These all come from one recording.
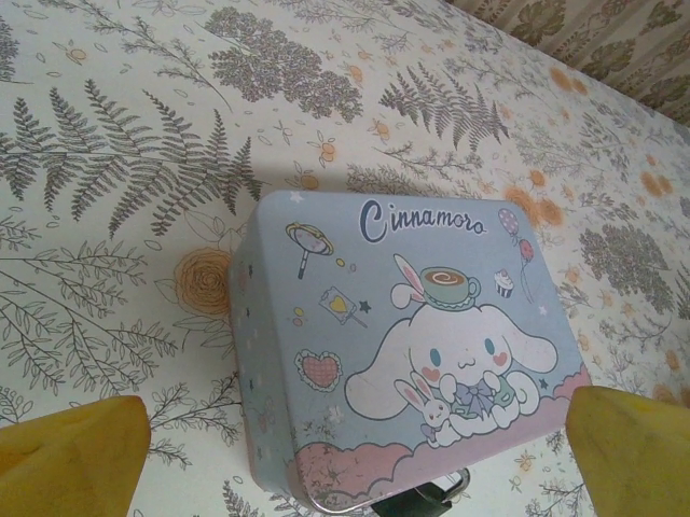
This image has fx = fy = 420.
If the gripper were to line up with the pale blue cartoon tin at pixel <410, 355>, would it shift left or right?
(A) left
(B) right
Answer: B
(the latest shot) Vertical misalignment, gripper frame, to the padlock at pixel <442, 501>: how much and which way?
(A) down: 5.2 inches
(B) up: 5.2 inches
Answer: A
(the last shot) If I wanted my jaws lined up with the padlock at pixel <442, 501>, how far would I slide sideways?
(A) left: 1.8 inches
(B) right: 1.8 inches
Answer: B
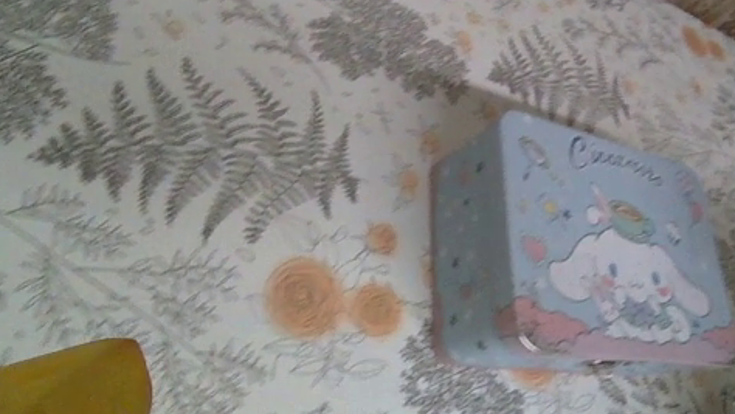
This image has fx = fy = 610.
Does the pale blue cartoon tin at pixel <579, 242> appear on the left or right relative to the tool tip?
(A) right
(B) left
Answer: A
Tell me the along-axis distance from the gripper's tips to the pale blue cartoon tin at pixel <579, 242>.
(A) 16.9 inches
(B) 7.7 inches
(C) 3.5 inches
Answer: B
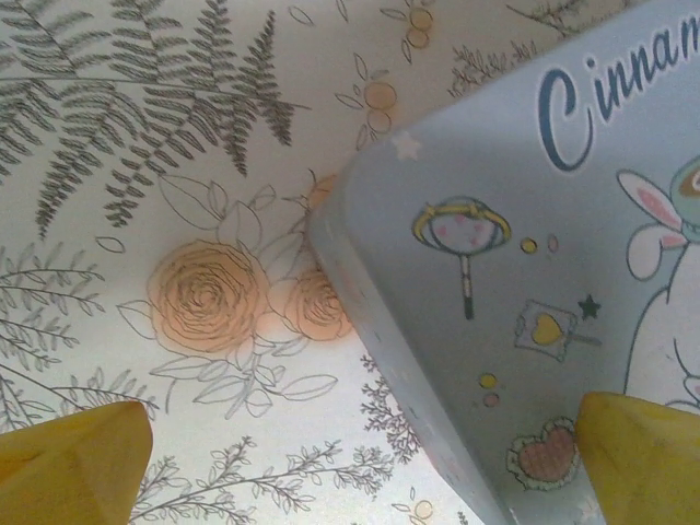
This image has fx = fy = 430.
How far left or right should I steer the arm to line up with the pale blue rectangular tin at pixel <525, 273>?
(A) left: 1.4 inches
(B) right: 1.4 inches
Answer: B
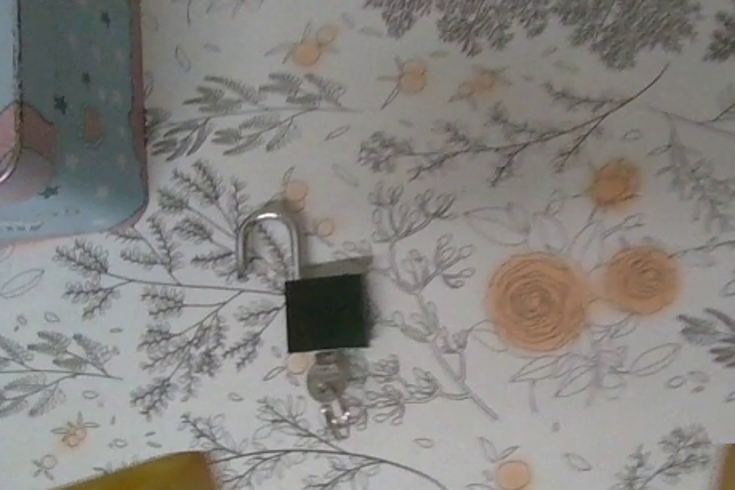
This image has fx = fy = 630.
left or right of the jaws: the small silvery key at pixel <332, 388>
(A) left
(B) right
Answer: A
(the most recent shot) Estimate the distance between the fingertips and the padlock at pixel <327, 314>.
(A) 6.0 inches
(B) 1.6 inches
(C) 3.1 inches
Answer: A
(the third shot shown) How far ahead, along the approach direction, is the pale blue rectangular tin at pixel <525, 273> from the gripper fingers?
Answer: 0.5 inches
